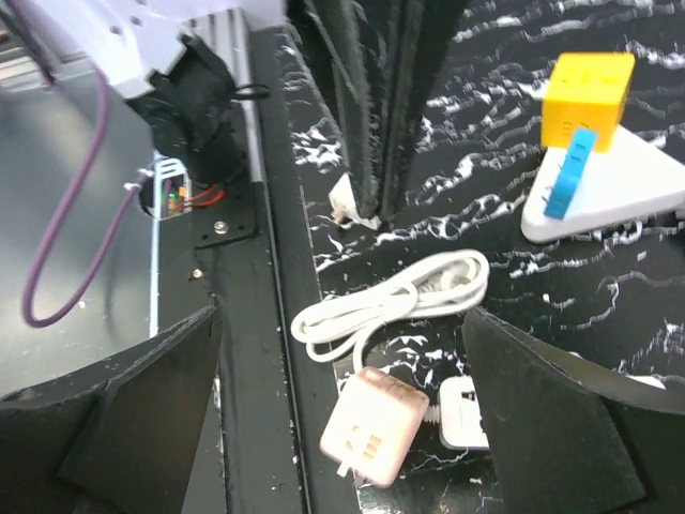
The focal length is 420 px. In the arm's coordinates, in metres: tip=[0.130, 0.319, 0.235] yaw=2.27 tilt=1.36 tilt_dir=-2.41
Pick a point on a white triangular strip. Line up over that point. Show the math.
White triangular strip: pixel (609, 198)
Going straight down, the gripper lands at: (386, 411)
Offset right in the picture ≈ 0.203 m
Offset up in the picture ≈ 0.160 m
Picture right, in the arm's axes = (cos(yaw), sin(yaw)) = (cos(2.27), sin(2.27)) = (-0.644, 0.765)
Picture up, in the arm's axes = (-sin(yaw), cos(yaw)) = (-0.765, -0.644)
Move = offset right × picture right + offset up × picture up = 0.203 × (-0.644, 0.765) + 0.160 × (-0.765, -0.644) = (-0.253, 0.052) m
Target = tip + move = (0.130, 0.319) + (-0.253, 0.052) = (-0.123, 0.371) m
Length of the move = √((-0.253)² + 0.052²) = 0.258 m
Lined up to begin with (within 0.02 m)? 0.258 ≥ 0.02, so no
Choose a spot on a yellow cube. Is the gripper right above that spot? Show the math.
Yellow cube: pixel (583, 103)
Going straight down, the gripper lands at: (386, 411)
Offset right in the picture ≈ 0.183 m
Offset up in the picture ≈ 0.224 m
Picture right, in the arm's axes = (cos(yaw), sin(yaw)) = (cos(2.27), sin(2.27)) = (-0.644, 0.765)
Picture up, in the arm's axes = (-sin(yaw), cos(yaw)) = (-0.765, -0.644)
Move = offset right × picture right + offset up × picture up = 0.183 × (-0.644, 0.765) + 0.224 × (-0.765, -0.644) = (-0.289, -0.004) m
Target = tip + move = (0.130, 0.319) + (-0.289, -0.004) = (-0.159, 0.315) m
Length of the move = √((-0.289)² + (-0.004)²) = 0.289 m
Lined up (within 0.02 m)? 0.289 ≥ 0.02, so no
